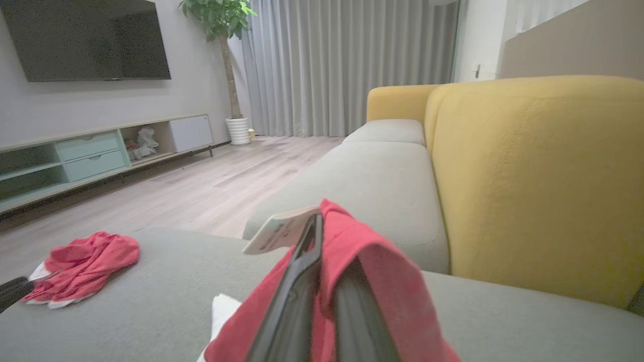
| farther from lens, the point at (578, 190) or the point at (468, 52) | The point at (468, 52) |
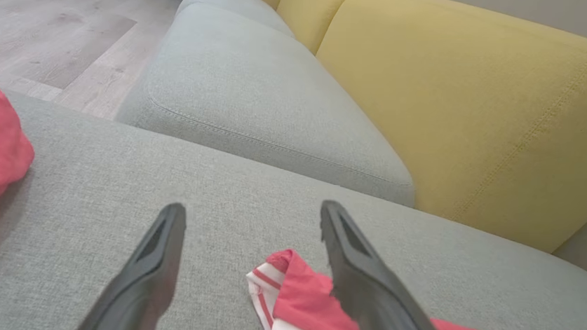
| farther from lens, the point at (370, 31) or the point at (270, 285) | The point at (370, 31) |
